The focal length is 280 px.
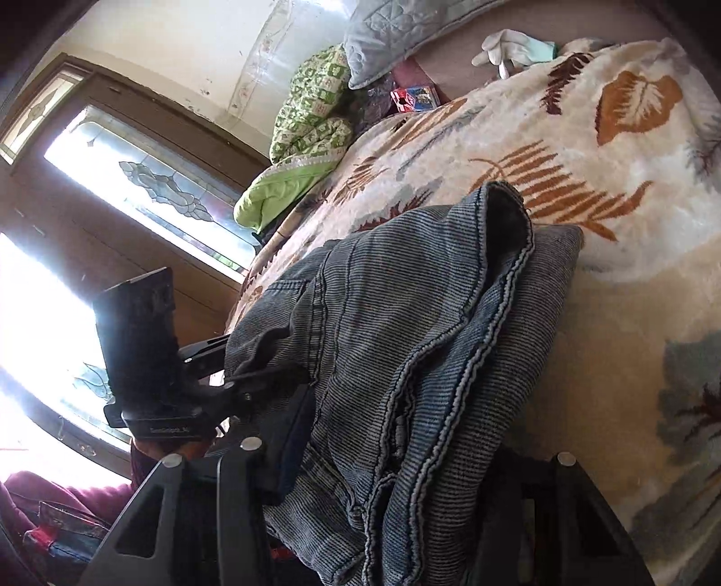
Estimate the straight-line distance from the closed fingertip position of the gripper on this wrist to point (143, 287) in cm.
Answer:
18.5

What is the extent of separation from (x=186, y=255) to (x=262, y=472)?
1.184 m

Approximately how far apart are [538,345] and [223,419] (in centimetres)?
16.6

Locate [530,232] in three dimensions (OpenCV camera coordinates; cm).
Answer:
(6.0, -3.1, 8.4)

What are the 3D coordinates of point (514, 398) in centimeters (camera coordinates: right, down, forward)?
(4.2, 2.3, 6.7)

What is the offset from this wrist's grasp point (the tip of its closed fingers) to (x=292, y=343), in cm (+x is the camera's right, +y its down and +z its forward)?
(-4.6, -2.0, 3.8)

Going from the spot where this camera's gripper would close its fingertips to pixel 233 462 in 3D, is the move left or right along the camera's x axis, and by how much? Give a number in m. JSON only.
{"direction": "left", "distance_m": 0.040}

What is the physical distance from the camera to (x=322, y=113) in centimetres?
55.5

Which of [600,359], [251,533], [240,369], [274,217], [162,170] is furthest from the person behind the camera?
[162,170]

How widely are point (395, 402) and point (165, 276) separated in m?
0.226

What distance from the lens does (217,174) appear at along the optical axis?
3.341 ft

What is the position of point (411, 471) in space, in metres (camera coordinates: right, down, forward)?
(0.013, 0.042, 0.067)

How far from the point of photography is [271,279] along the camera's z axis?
58.7 centimetres

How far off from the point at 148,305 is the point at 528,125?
0.388 meters

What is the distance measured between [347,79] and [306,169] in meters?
0.263

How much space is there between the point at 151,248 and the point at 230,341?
3.439ft

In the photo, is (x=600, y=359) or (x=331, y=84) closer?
(x=600, y=359)

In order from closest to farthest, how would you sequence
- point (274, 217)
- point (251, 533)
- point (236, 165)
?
point (251, 533) < point (274, 217) < point (236, 165)

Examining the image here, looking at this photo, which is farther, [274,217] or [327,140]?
[274,217]

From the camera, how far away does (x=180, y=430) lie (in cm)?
12.7

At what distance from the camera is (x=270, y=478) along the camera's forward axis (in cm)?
6.6

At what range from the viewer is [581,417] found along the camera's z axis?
0.087 m

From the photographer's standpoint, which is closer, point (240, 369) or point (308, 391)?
point (308, 391)

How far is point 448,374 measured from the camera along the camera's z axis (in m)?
0.076

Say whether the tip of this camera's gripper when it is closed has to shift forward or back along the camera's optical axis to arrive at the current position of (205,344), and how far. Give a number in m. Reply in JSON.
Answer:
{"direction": "forward", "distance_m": 0.099}

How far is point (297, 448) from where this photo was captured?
84 mm

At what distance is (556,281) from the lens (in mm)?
78
